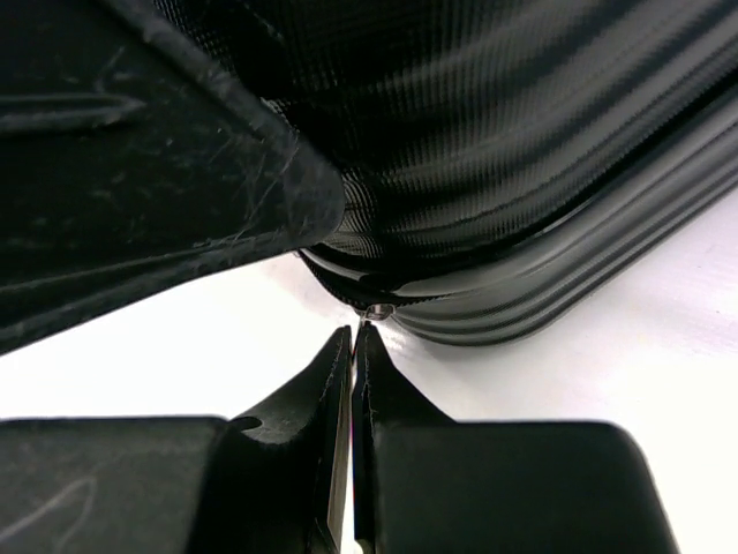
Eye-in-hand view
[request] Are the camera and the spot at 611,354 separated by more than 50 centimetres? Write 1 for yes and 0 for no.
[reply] 0
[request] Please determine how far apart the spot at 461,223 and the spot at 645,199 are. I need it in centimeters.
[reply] Around 9 centimetres
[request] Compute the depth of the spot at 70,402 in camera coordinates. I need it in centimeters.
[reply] Around 31 centimetres
